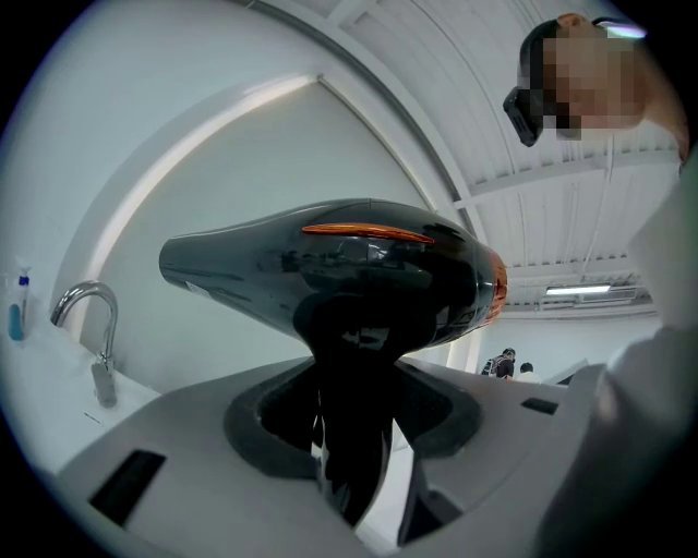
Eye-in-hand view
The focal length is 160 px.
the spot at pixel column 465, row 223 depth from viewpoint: 158.4 cm
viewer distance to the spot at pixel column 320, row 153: 66.8 cm
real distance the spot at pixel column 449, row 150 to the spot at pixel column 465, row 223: 81.9 cm
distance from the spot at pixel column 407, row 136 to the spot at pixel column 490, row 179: 97.9 cm
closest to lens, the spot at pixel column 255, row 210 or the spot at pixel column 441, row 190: The spot at pixel column 255, row 210
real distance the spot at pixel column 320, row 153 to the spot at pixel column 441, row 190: 110.0 cm
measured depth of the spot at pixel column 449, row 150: 109.2 cm
